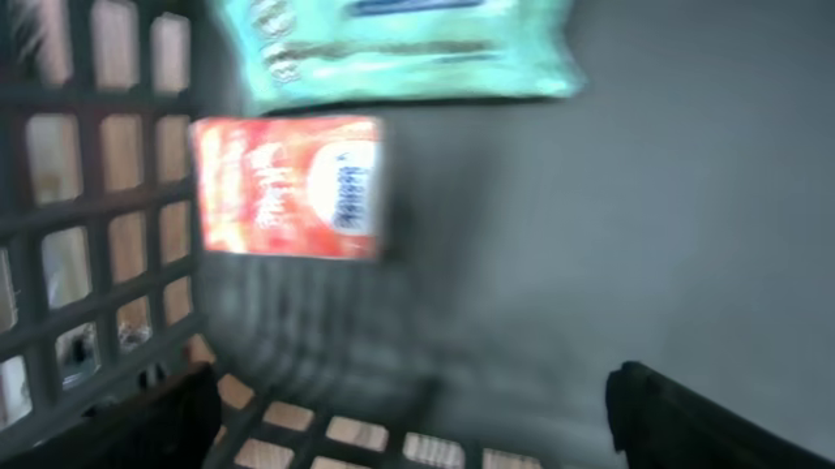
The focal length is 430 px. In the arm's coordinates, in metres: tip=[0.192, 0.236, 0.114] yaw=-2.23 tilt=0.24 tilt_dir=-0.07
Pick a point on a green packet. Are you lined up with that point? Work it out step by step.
Green packet: at (329, 51)
Going straight down, the gripper lands at: (446, 256)
Error right in the image: about -0.042 m
Error up in the image: about 0.082 m
Image right, in the arm's axes = (cos(yaw), sin(yaw)) = (cos(-2.23), sin(-2.23)) = (-0.612, -0.790)
Image up, in the arm's axes = (-sin(yaw), cos(yaw)) = (0.790, -0.612)
Move = error right * image right + error up * image up = -0.042 * (-0.612, -0.790) + 0.082 * (0.790, -0.612) = (0.090, -0.017) m
New position = tip + move = (0.192, 0.236) + (0.090, -0.017) = (0.282, 0.219) m
Length of the move = sqrt(0.090^2 + (-0.017)^2) = 0.092 m
Lined up (within 0.02 m)? 0.092 >= 0.02, so no
